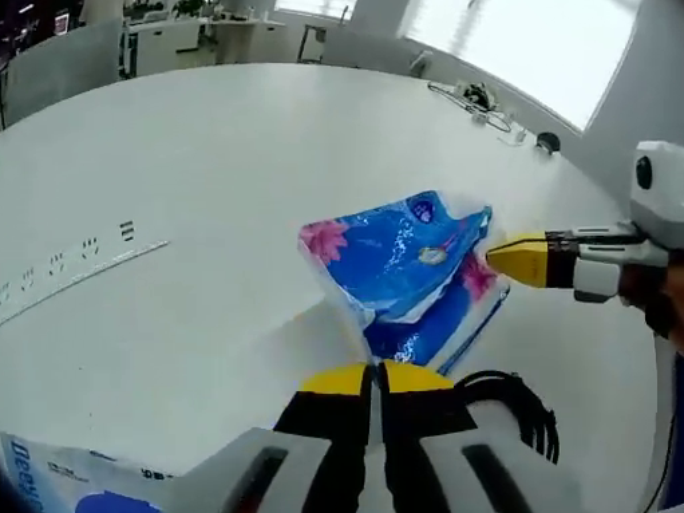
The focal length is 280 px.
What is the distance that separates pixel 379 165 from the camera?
1.221 ft

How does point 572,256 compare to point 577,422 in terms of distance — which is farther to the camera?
point 577,422

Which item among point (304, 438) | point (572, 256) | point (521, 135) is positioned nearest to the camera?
point (304, 438)

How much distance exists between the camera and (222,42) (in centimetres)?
263.7

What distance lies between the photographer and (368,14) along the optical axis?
1950 mm

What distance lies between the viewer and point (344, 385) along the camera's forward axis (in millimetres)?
95

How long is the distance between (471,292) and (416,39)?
2537mm

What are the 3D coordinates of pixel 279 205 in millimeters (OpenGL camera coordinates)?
(-62, 48, -267)

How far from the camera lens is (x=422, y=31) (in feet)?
5.72

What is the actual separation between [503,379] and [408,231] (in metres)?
0.13

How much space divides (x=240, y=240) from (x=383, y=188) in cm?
18.8

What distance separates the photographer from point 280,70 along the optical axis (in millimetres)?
634

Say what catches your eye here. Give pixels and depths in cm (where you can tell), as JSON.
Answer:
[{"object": "black cable", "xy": [516, 402]}, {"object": "power strip", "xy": [60, 275]}, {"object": "blue pack", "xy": [402, 275], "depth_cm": 14.7}, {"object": "white table", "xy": [181, 161], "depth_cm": 27.6}]

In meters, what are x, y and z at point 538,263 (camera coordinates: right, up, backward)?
(0.126, -0.006, -0.150)

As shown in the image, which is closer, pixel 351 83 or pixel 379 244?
pixel 379 244

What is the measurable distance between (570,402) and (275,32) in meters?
3.35

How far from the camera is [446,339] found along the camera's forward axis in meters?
0.15

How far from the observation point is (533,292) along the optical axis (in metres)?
0.27
